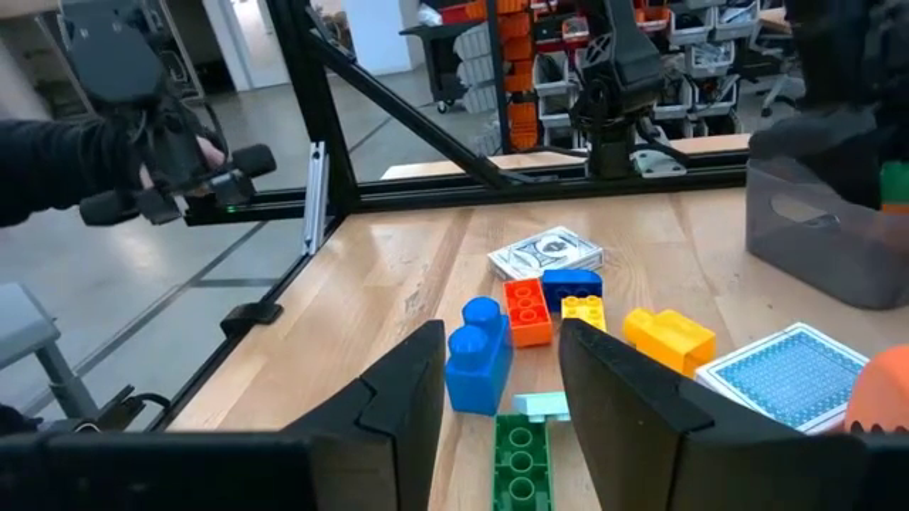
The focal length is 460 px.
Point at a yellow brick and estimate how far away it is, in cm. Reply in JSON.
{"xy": [663, 334], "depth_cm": 30.8}
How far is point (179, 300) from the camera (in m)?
2.211
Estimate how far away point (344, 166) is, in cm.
62.2
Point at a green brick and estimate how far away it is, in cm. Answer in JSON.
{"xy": [521, 474], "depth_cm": 24.8}
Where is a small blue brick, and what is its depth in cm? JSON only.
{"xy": [565, 283], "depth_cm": 37.6}
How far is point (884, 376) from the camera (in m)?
0.207
